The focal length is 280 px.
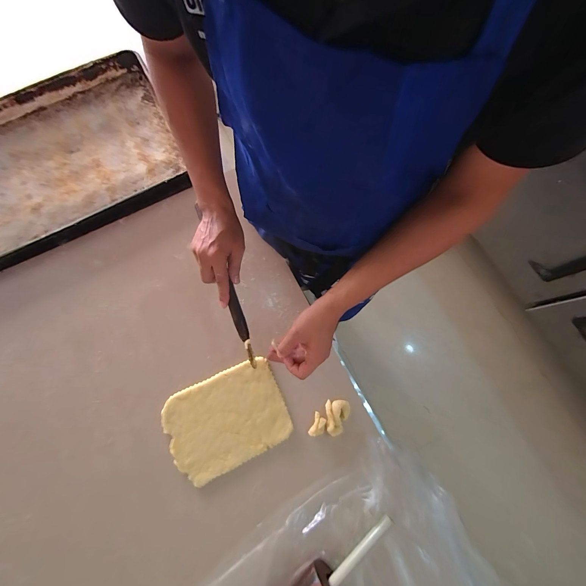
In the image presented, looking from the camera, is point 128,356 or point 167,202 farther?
point 167,202

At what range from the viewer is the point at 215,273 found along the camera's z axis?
1.598ft

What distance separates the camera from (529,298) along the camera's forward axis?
3.961 ft

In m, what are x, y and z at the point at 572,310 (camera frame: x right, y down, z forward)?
(1.058, 0.068, 1.060)

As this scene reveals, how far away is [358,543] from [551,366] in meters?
1.28

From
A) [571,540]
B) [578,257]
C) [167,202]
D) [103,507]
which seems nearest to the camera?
[103,507]

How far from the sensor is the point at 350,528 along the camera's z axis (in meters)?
0.49

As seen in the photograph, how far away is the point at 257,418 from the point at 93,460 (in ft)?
1.05

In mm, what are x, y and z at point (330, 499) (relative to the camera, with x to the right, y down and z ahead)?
(67, 371, 503)

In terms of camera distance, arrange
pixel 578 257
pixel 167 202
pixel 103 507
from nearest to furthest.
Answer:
pixel 103 507 → pixel 167 202 → pixel 578 257

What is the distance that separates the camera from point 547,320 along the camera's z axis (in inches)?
45.71

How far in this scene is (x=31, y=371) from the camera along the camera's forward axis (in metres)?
0.57

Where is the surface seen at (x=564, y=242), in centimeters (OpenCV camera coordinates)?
(97.8, -18.3, 100.8)

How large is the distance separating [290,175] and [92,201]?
0.58 meters

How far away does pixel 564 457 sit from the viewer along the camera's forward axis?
1280 mm

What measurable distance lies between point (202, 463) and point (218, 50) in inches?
23.61

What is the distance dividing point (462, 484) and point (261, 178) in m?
1.37

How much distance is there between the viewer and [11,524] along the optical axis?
20.05 inches

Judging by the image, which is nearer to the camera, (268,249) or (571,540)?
(268,249)

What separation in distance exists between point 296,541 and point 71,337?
0.58 meters

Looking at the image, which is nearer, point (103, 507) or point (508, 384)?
point (103, 507)

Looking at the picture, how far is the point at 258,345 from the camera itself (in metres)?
0.57

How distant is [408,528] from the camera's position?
0.45 metres
